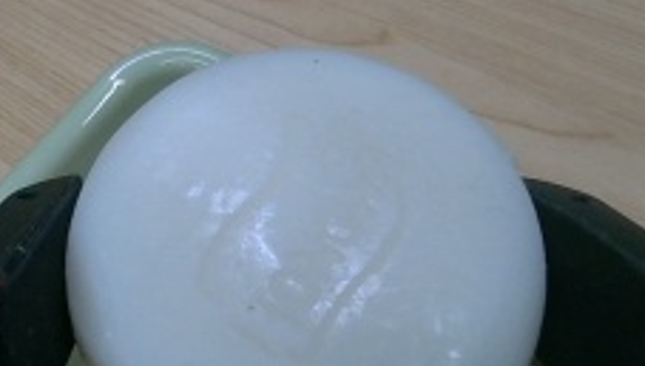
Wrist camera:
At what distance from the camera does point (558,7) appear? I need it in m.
~0.194 meters
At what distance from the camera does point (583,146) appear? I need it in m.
~0.170 meters
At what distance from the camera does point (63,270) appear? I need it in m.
~0.081 meters
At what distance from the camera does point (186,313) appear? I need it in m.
~0.073 meters
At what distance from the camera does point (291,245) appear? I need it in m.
~0.077 meters
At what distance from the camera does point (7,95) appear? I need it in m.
~0.174 meters
